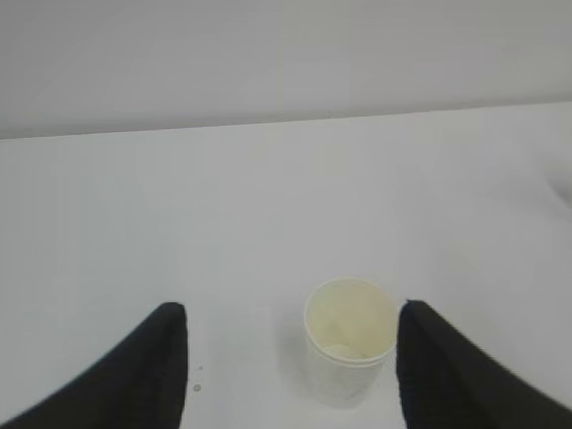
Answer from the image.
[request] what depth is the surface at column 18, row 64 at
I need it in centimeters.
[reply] About 60.5 cm from the camera.
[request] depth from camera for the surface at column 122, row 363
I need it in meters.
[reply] 0.089 m.
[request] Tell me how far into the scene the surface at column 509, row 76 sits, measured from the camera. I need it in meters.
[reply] About 0.735 m from the camera.
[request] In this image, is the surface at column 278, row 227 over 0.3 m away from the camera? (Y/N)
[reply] Y
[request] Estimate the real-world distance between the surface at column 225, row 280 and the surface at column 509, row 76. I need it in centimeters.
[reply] Roughly 52.8 cm.
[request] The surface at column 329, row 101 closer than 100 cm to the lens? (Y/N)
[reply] Y
